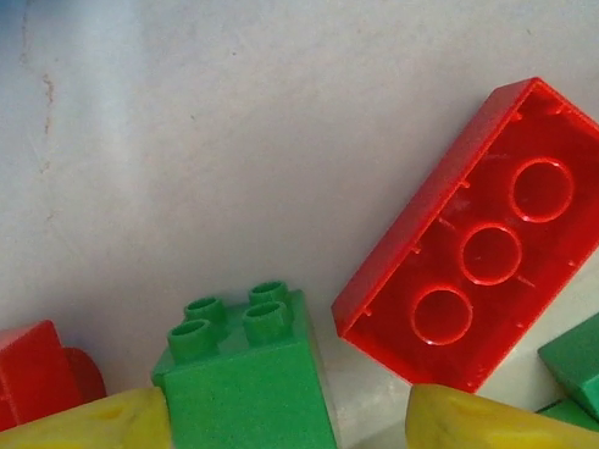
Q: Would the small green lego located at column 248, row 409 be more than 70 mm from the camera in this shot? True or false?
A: True.
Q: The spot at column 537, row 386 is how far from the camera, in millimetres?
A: 127 mm.
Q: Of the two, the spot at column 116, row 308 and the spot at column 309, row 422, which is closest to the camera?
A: The spot at column 309, row 422.
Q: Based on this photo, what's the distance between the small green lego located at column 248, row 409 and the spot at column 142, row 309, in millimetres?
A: 47 mm.
